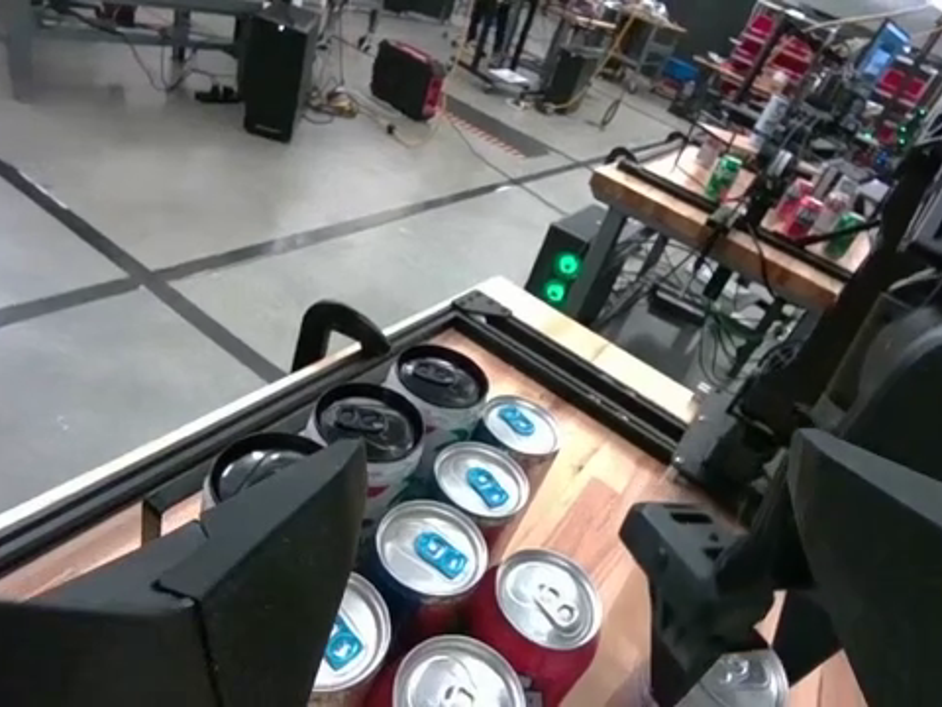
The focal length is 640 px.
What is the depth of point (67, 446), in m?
1.501
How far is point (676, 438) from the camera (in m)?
0.735
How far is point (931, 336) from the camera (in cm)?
17.4
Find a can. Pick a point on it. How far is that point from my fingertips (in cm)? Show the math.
Where the fingertips would meet: at (563, 469), depth ≈ 11.0 cm
Can: at (532, 611), depth ≈ 29.4 cm
Ahead = object depth − fingertip depth = 29.4 − 11.0 = 18.4 cm
Right of the fingertips ≈ 0.3 cm
Down from the fingertips ≈ 9.8 cm
Straight-line distance = √(ahead² + right² + down²) = √(18.4² + 0.3² + 9.8²) = 20.8 cm
